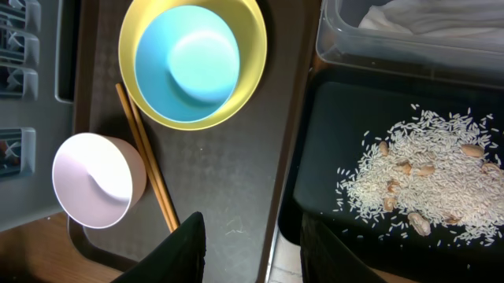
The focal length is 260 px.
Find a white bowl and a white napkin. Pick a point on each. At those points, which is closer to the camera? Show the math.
White bowl: at (94, 181), depth ≈ 36.3 cm
White napkin: at (425, 16), depth ≈ 23.4 cm
Depths: 23.4 < 36.3
Answer: white napkin
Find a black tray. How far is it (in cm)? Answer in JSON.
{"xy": [346, 118], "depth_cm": 28.0}
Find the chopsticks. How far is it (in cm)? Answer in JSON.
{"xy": [146, 157], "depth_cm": 33.9}
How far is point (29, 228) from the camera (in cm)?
41.2
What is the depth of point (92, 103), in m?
0.353
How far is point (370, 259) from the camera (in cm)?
28.9
